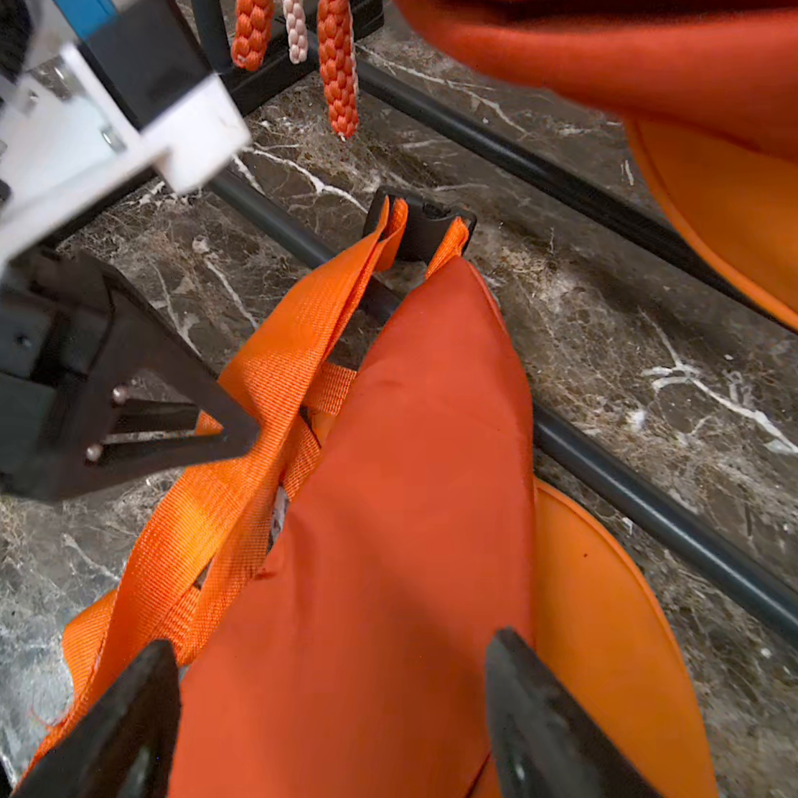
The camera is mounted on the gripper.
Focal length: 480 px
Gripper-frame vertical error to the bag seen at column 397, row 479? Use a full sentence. The gripper's vertical error to the bag seen at column 397, row 479, expressed in its own frame, is 42 millimetres down.
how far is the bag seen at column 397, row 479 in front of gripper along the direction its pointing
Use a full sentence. In the gripper's forward direction, the gap from the tips to the bag seen at column 397, row 479 measures 111 millimetres.
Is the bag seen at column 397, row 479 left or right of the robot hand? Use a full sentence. Compared with the jaws, the bag seen at column 397, row 479 is off to the right.
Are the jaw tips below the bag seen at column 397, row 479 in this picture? Yes.
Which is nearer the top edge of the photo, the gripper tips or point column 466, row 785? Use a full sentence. The gripper tips are closer to the top edge than point column 466, row 785.
